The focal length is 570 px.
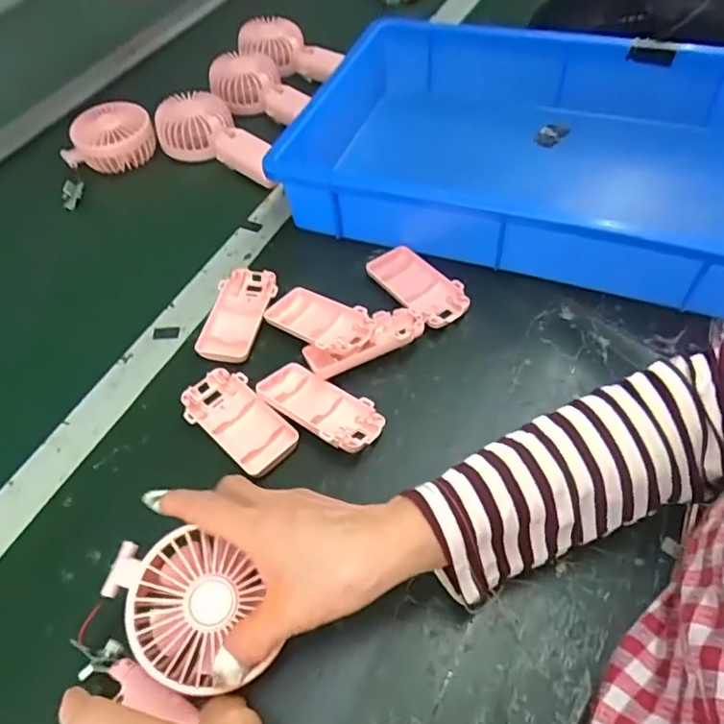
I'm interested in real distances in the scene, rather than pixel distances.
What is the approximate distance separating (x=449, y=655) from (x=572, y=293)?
29.9 centimetres

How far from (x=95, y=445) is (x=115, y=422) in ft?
0.074

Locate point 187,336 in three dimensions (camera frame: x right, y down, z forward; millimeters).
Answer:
(-149, -22, 487)

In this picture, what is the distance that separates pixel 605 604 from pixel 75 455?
0.378 meters

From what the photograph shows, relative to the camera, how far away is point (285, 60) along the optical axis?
750 millimetres

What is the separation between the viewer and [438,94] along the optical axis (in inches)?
27.16

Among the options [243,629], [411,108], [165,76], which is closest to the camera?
[243,629]

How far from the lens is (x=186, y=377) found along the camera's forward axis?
0.460 metres

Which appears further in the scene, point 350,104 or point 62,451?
point 350,104

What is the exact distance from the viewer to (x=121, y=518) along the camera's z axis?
392 mm

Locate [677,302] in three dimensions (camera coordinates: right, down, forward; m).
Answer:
(0.250, -0.047, 0.452)

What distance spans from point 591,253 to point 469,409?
0.152 meters

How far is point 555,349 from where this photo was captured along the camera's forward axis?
0.448 m

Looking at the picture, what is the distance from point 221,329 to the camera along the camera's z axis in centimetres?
47.5

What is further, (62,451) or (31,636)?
(62,451)

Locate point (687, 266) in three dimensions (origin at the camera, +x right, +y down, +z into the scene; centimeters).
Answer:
(23.6, -6.9, 41.2)

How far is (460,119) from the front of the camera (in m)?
0.709

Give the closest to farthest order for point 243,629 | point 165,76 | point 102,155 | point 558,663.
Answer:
1. point 243,629
2. point 558,663
3. point 102,155
4. point 165,76

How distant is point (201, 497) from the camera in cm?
31.9

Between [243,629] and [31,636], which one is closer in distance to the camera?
[243,629]

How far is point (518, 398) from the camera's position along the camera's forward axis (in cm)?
43.2

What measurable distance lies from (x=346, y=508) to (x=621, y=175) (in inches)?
20.89

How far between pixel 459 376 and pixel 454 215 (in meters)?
0.129
